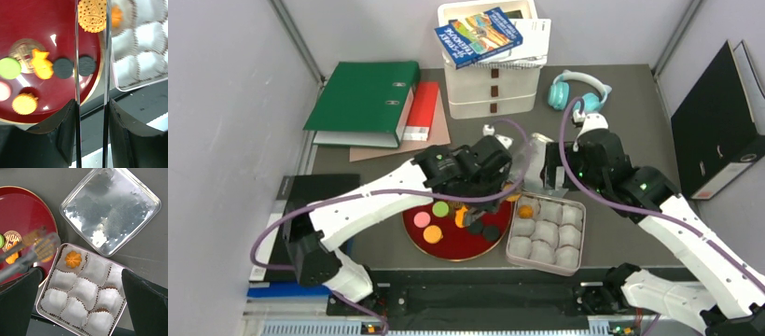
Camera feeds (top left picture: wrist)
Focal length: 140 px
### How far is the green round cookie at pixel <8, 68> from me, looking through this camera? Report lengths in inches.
The green round cookie at pixel <8, 68> sits about 11.2 in away.

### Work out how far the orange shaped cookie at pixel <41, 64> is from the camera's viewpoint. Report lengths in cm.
I'd say 28.2 cm.

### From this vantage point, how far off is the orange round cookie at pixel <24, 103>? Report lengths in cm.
Estimated at 29.8 cm.

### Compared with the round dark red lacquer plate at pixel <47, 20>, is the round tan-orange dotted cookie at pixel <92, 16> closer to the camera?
Yes

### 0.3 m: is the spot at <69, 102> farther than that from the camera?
No

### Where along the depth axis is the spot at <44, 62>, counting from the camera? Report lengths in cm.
I'd estimate 28.3 cm.

